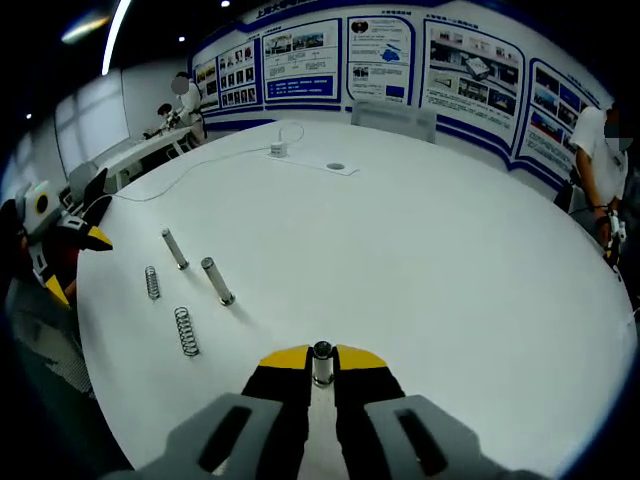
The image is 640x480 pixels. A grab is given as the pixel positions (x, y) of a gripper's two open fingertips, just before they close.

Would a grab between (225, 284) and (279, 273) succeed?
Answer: No

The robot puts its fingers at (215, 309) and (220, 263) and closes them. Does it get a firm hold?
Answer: Yes

